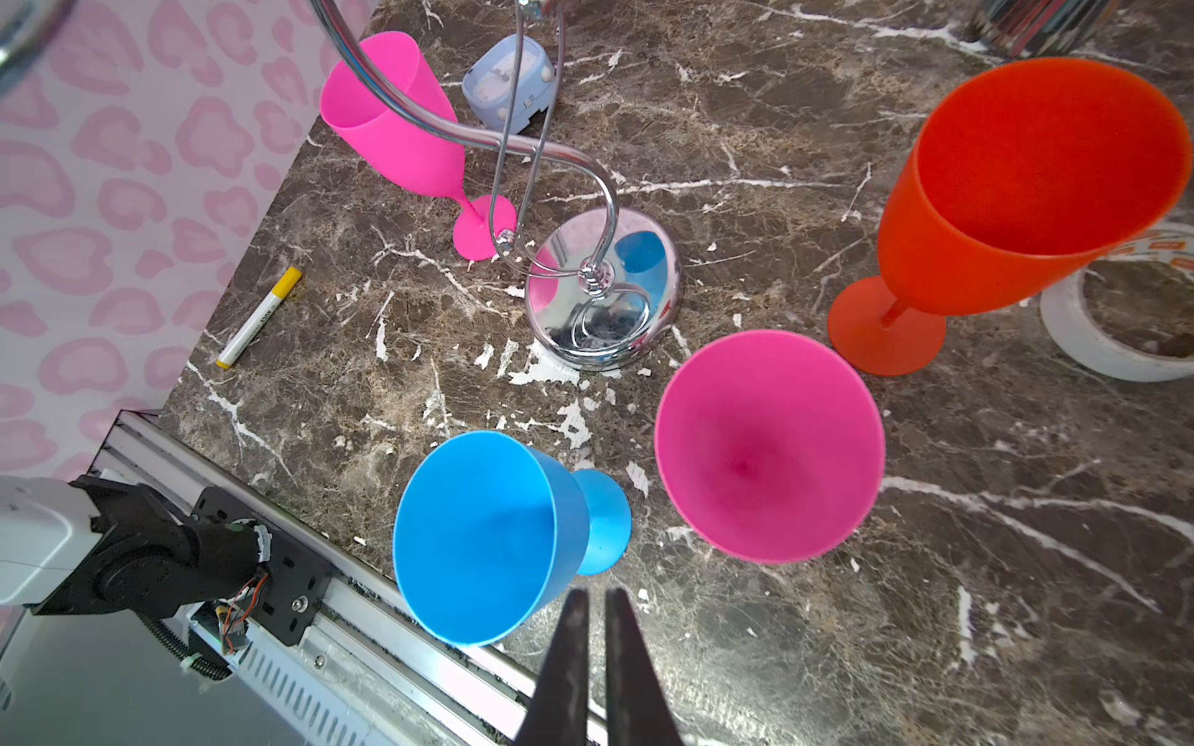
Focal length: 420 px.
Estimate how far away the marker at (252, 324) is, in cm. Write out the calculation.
Actual size: about 13.8 cm
Edges: (220, 366), (296, 269)
Apparent size = sqrt((296 - 220)^2 + (366 - 269)^2) = 123 px
Depth = focal length * actual size / apparent size = 420 * 13.8 / 123 = 47.1 cm
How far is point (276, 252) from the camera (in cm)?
53.9
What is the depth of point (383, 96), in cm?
18.4
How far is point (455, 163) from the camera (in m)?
0.348
